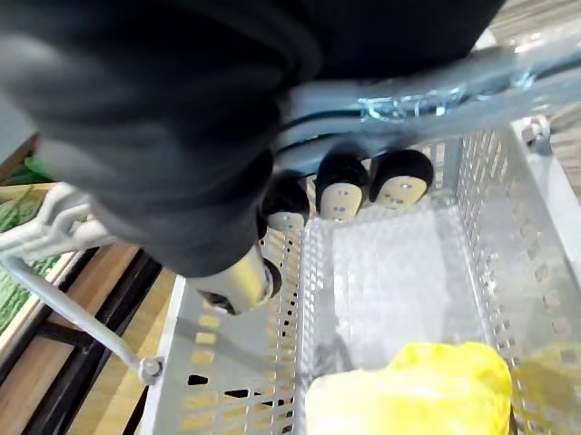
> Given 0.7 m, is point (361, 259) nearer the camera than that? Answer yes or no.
yes
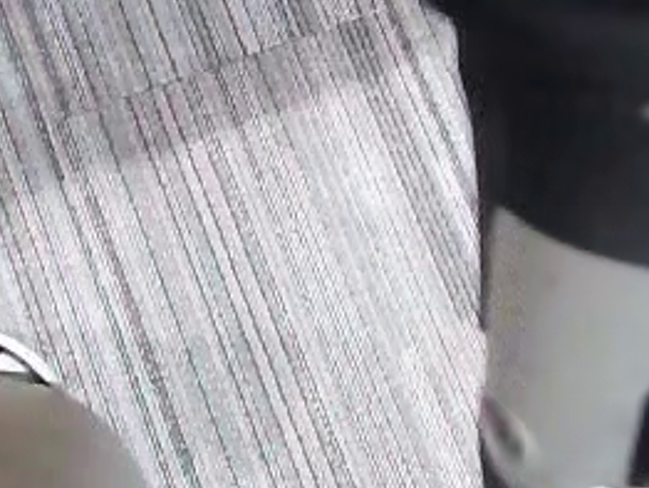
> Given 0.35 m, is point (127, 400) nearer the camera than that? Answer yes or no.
no
